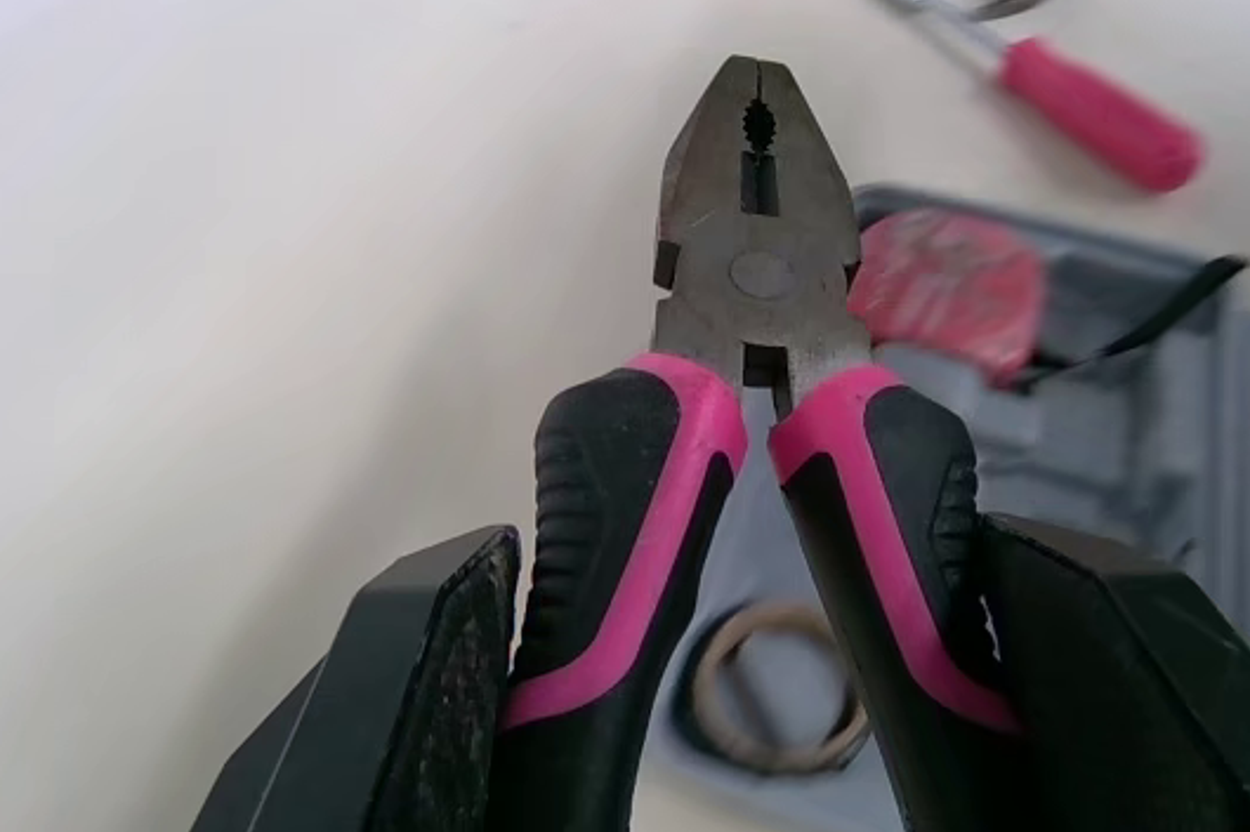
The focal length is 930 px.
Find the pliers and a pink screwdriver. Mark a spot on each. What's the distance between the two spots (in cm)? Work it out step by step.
Pliers: pixel (640, 444), depth ≈ 9.4 cm
Pink screwdriver: pixel (1154, 149), depth ≈ 30.9 cm
Offset in the image plane ≈ 19.6 cm
Depth offset = 30.9 - 9.4 = 21.5 cm
Distance = √(offset in the image plane² + depth offset²) = √(19.6² + 21.5²) = 29.1 cm
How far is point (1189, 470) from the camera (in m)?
0.226
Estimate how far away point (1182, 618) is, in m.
0.066
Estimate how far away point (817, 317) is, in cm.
11.7
